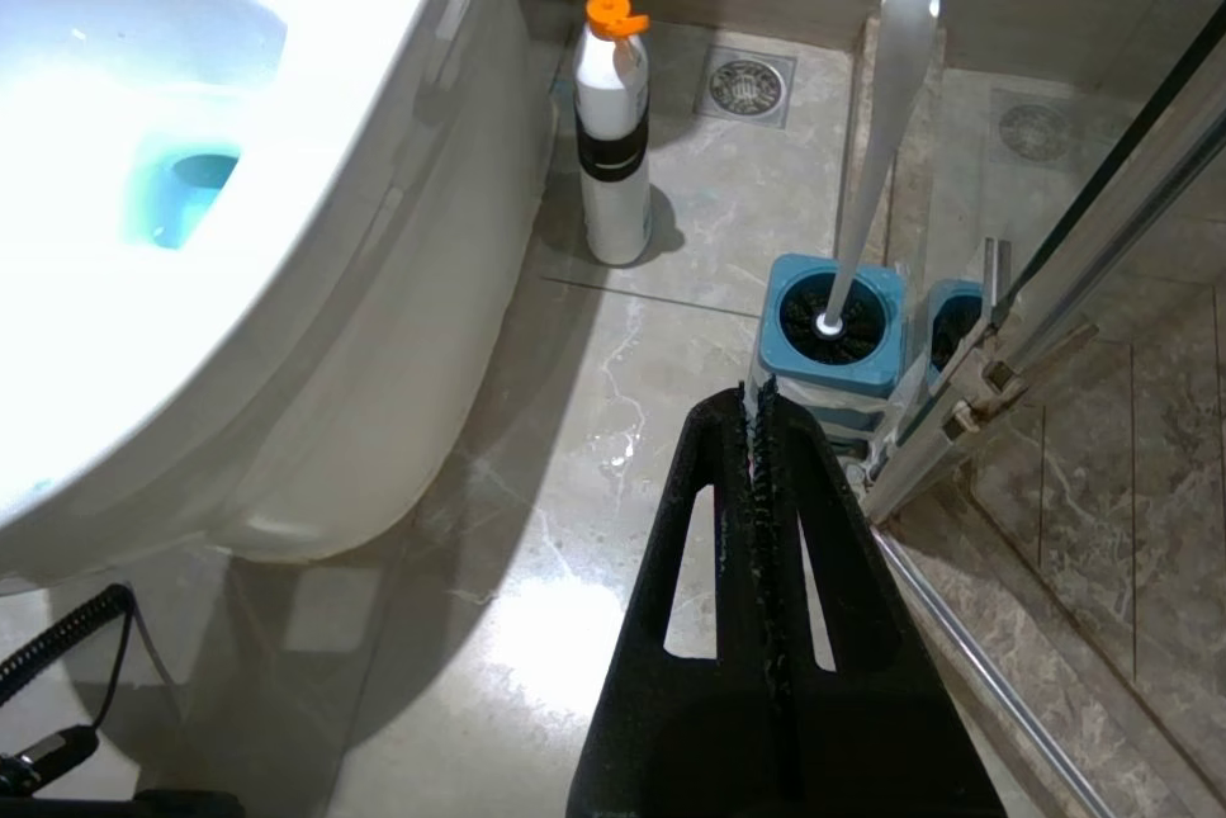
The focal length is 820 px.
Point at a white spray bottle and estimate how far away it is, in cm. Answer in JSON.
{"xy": [609, 71], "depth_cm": 59.7}
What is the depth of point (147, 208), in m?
0.555
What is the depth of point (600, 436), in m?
0.751
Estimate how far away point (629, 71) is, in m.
0.600
